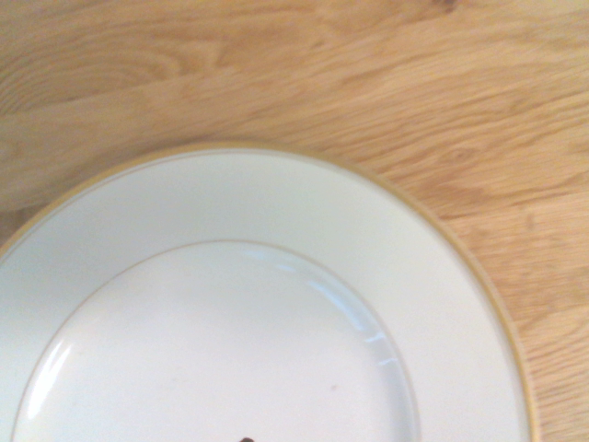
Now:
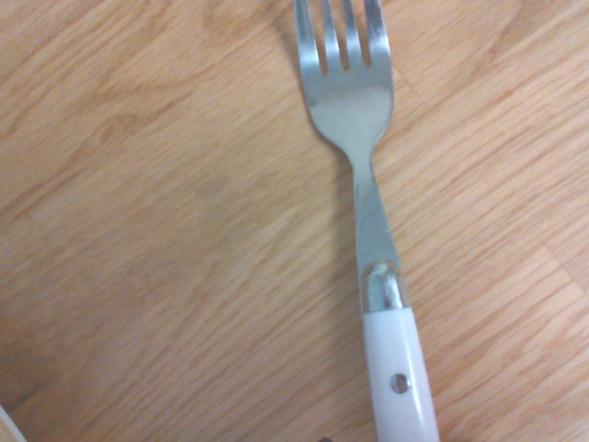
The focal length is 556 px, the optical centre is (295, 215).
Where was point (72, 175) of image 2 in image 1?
[563, 192]
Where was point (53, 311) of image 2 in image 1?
[522, 277]
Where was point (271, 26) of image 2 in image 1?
out of view
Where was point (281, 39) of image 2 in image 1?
out of view
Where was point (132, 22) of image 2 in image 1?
out of view
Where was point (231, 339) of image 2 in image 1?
out of view
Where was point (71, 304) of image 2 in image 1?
[536, 278]
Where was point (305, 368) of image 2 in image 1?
out of view
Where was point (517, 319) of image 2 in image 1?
out of view
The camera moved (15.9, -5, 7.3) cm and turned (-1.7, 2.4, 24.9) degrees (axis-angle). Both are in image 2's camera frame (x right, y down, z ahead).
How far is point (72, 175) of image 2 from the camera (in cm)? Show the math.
Match in image 1: (563, 192)
Lens distortion: small
Without the rotation = (563, 192) rotated by (1.7, -2.4, -24.9) degrees = (499, 72)
Disparity in x = 499 - 72 = 427 px
Pixels from centre = 499 - 295 = 204 px
Depth = (focal length · move right - pixels from centre · move ahead) / disparity = (556 · 15.9 - 204 · 7.3) / 427 = (8840.4 - 1489.2) / 427 = 7351.2 / 427 = 17.2 cm
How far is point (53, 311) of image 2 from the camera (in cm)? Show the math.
Match in image 1: (522, 277)
Lens distortion: small
Without the rotation = (522, 277) rotated by (1.7, -2.4, -24.9) degrees = (497, 165)
Disparity in x = 497 - 53 = 444 px
Pixels from centre = 497 - 295 = 202 px
Depth = (focal length · move right - pixels from centre · move ahead) / disparity = (556 · 15.9 - 202 · 7.3) / 444 = (8840.4 - 1474.6) / 444 = 7365.8 / 444 = 16.6 cm
